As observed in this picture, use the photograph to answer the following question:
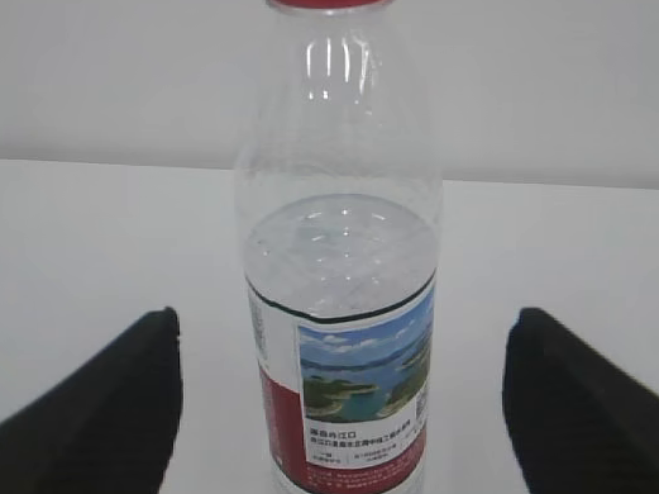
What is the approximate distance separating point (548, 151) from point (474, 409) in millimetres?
232

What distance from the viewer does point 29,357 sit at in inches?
13.67

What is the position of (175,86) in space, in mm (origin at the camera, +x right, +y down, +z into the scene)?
(-116, -121, 465)

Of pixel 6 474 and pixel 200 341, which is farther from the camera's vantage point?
pixel 200 341

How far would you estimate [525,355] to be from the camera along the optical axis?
107 mm

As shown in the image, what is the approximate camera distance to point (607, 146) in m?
0.45

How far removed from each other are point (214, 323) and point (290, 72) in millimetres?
192

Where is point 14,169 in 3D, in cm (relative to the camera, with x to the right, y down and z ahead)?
(-25.5, -6.4, 51.0)

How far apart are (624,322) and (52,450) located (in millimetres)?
336

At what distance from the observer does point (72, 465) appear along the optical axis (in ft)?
0.26

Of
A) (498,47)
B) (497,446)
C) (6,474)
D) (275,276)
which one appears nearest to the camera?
(6,474)

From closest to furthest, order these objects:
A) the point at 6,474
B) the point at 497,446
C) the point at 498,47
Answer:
the point at 6,474
the point at 497,446
the point at 498,47

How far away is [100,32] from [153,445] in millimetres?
412

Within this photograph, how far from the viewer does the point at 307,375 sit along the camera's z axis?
0.644 ft

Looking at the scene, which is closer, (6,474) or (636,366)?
(6,474)

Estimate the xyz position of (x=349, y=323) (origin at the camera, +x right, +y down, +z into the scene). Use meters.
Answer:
(0.006, 0.022, 0.181)

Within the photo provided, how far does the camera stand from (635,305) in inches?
14.04

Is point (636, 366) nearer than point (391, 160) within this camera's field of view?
Yes

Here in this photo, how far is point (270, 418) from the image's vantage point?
0.23 m

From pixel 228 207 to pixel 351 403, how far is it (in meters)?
0.28

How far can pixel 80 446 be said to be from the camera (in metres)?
0.08

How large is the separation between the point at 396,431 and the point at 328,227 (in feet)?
0.27

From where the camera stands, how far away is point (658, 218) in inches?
16.58
